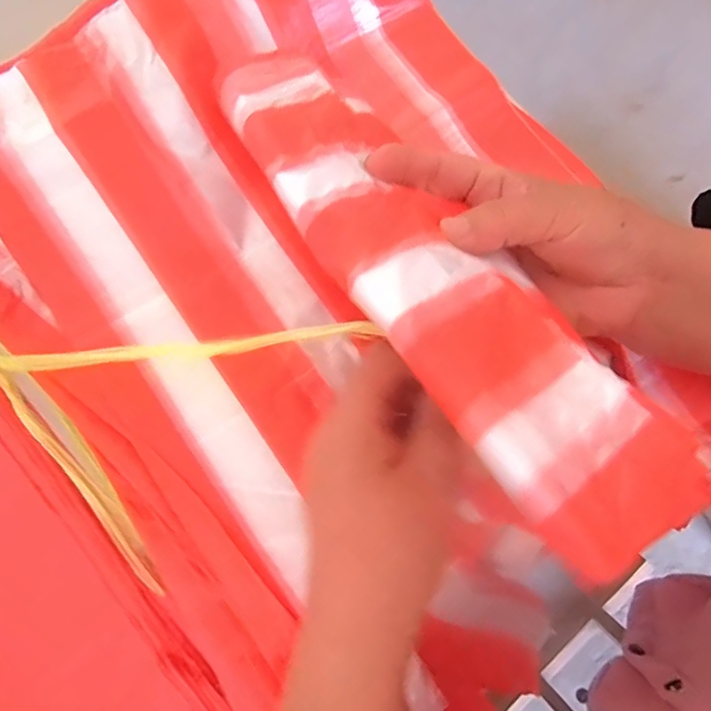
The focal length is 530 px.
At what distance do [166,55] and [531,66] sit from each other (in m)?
0.91

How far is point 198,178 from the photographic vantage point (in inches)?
13.03

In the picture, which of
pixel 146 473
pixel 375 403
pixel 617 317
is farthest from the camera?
pixel 146 473

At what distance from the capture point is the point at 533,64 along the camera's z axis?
1.00m

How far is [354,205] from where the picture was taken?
235 mm

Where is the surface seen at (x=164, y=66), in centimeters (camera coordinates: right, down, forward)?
(-11.5, -17.4, 31.9)

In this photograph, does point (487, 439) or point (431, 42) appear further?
point (431, 42)

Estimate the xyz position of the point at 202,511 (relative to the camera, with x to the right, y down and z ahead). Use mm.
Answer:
(-82, 84, 290)

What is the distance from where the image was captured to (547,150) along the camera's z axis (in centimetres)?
33.8

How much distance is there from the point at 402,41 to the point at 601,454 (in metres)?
0.31

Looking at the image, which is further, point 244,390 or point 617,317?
point 244,390

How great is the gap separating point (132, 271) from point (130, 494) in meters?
0.13

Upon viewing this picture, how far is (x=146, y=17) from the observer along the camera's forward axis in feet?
1.04

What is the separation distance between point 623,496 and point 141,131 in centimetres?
31.6

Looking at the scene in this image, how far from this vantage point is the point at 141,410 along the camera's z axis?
303 millimetres

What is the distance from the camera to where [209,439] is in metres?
0.31

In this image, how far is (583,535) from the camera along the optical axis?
0.17 metres

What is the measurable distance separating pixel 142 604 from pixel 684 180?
98.4 cm

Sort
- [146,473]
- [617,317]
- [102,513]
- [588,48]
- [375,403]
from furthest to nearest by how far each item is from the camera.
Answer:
1. [588,48]
2. [102,513]
3. [146,473]
4. [617,317]
5. [375,403]

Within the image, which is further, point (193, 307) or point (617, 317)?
point (193, 307)

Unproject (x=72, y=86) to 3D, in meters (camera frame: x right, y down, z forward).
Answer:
(-0.164, -0.157, 0.311)

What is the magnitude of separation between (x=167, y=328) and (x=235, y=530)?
0.12 m

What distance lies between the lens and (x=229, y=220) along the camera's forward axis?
33.7 centimetres
